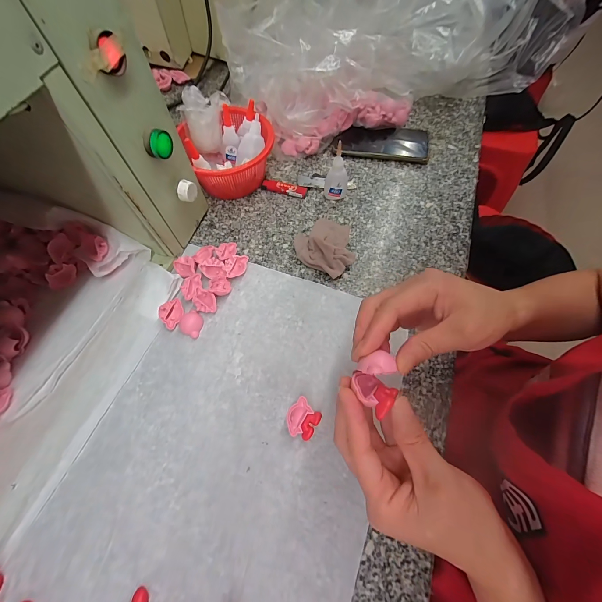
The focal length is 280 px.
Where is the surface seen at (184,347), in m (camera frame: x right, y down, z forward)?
(-0.142, 0.057, 0.348)

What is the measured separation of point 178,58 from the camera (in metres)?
0.617

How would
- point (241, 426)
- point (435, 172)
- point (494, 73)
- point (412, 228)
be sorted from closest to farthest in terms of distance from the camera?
point (241, 426), point (412, 228), point (435, 172), point (494, 73)

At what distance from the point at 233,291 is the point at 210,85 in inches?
20.11

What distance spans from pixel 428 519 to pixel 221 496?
0.652 feet

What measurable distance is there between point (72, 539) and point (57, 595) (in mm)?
40

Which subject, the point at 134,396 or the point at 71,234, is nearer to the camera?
the point at 134,396

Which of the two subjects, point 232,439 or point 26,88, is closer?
point 26,88

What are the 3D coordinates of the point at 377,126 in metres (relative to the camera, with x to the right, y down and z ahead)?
(0.137, -0.310, 0.505)

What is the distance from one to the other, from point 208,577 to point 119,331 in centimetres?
26.9

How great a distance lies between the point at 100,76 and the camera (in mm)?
231

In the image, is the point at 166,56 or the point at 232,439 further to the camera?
the point at 166,56

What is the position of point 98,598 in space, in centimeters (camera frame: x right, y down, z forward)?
(-17.8, 26.2, 25.1)

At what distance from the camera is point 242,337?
355 mm

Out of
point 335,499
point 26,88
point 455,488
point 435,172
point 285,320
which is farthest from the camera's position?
point 435,172

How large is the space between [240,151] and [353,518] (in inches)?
19.23

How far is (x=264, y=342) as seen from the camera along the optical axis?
351 millimetres

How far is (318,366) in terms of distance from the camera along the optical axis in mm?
335

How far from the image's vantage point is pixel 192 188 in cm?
35.8

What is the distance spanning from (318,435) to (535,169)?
1.189 metres

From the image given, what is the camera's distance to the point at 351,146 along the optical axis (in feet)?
1.744

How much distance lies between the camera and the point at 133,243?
1.224 ft

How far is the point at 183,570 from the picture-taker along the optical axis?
10.12 inches
